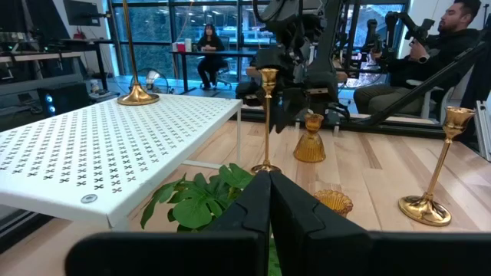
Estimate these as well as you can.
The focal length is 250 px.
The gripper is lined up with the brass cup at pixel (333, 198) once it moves 78 millimetres right and 87 millimetres down.
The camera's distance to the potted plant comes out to 192 millimetres.
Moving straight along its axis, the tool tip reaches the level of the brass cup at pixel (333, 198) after 123 millimetres.
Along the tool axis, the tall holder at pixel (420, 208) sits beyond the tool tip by 218 millimetres.
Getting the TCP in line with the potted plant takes 45 millimetres left and 53 millimetres down.
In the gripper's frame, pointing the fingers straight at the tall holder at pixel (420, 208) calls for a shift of 249 millimetres right and 166 millimetres down.
